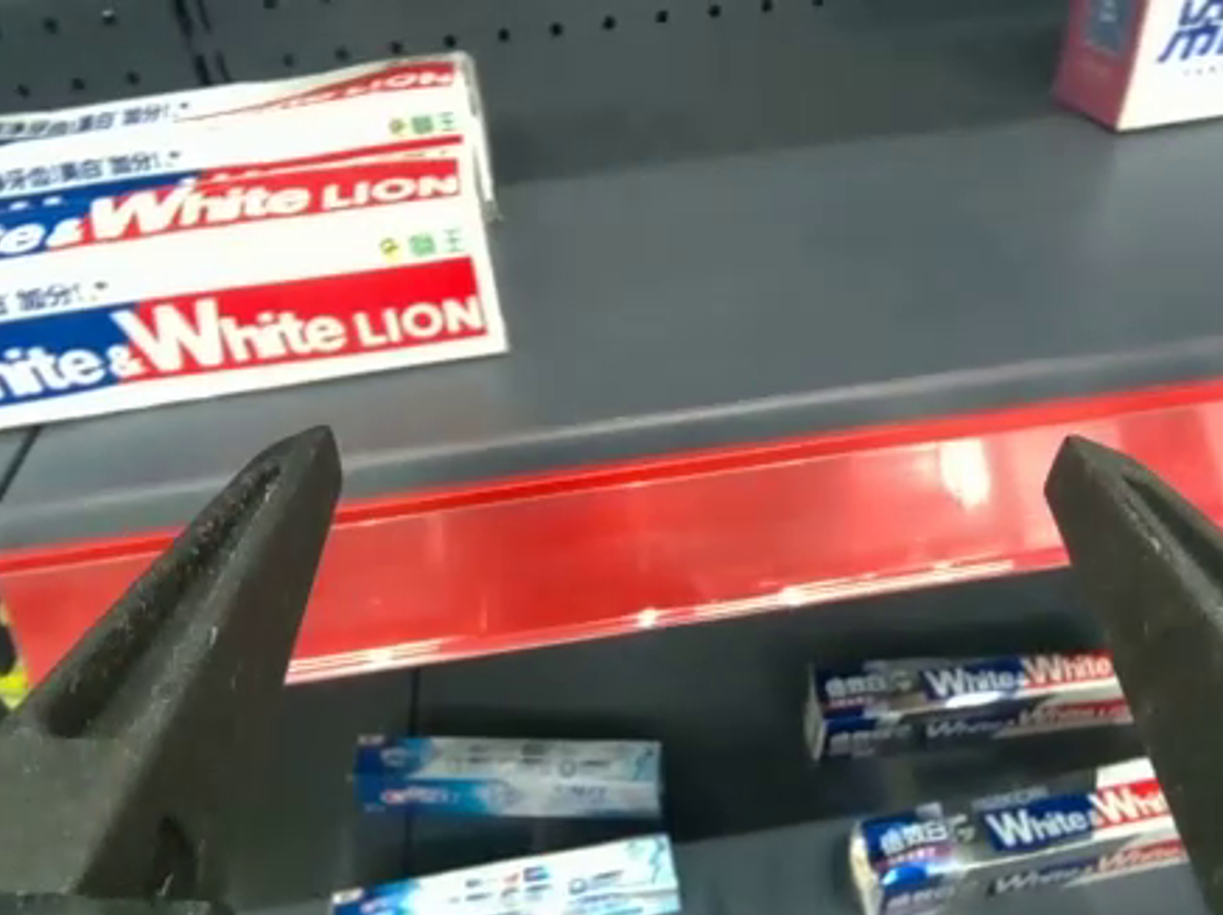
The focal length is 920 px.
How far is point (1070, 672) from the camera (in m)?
0.574
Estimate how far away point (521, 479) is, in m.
0.198
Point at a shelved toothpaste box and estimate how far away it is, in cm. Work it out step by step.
Pixel: (188, 292)
Edge pixels: (87, 208), (117, 411)
Size in the image = √((117 − 87)² + (411 − 208)²) = 205 px
Physical size ≈ 4.8 cm
Depth = focal length × physical size ÷ size in the image = 920 × 4.8 ÷ 205 = 21.5 cm
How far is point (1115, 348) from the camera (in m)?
0.217
